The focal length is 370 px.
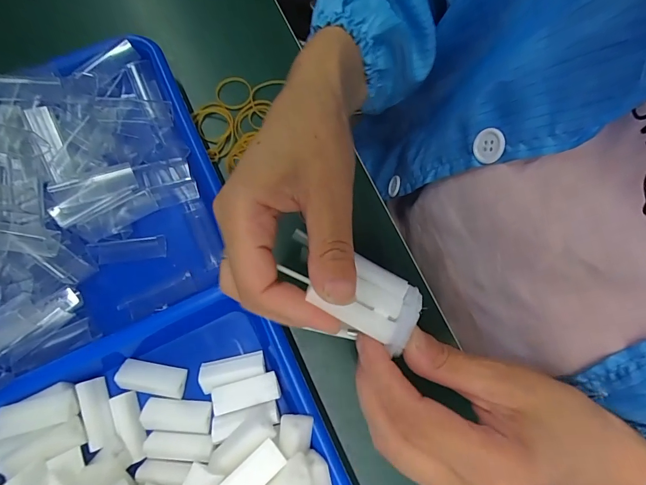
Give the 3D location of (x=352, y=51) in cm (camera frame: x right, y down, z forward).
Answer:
(1.7, -11.1, 21.4)

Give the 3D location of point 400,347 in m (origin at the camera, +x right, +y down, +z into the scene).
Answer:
(0.037, 0.050, 0.178)

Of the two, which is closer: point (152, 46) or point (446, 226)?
point (446, 226)

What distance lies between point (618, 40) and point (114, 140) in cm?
32.2

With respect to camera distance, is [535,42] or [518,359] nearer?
[535,42]

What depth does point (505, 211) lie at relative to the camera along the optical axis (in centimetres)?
22.3

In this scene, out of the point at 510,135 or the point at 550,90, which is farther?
the point at 510,135

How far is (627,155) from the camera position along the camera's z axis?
17.0 centimetres

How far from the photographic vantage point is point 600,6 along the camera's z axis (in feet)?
0.520

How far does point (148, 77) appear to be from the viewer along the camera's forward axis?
0.334 metres

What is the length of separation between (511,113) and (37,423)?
1.126 ft

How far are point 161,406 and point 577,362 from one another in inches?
10.53

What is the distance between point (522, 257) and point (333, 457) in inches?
6.83

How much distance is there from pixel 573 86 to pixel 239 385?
10.31 inches

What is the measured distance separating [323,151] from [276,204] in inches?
1.26

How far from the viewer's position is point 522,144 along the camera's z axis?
7.95 inches

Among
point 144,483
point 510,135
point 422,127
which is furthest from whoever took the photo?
point 422,127

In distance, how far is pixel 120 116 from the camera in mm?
297

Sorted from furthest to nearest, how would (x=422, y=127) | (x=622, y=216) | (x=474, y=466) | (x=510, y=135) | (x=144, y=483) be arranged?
(x=422, y=127)
(x=144, y=483)
(x=510, y=135)
(x=622, y=216)
(x=474, y=466)

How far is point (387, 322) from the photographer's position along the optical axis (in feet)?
0.579

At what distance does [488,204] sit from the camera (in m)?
0.231

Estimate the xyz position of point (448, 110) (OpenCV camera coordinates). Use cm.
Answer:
(9.1, -9.6, 27.0)

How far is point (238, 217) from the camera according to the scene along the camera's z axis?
0.162 metres
